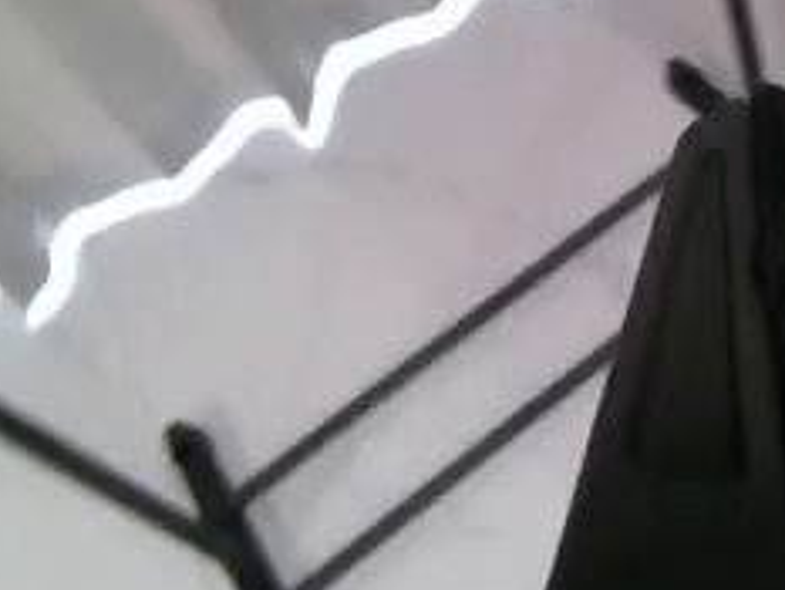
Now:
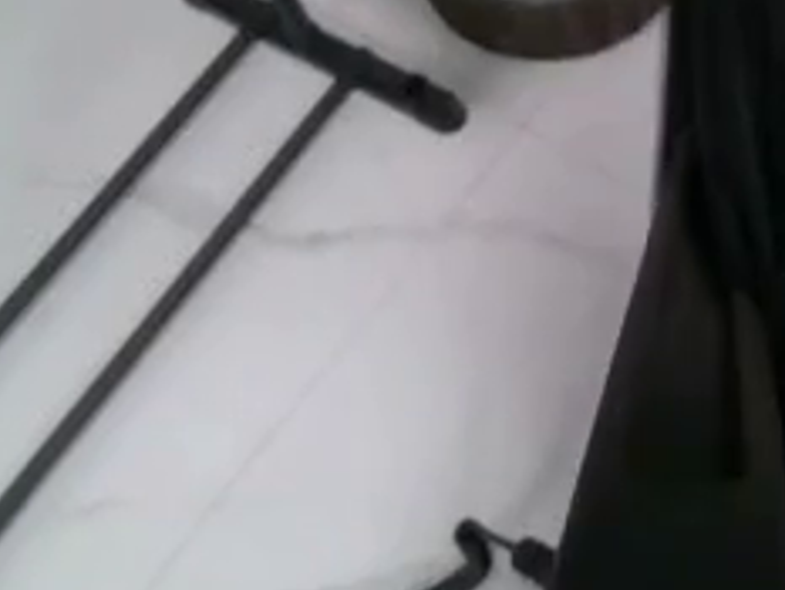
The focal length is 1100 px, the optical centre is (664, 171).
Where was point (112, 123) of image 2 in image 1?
[581, 183]
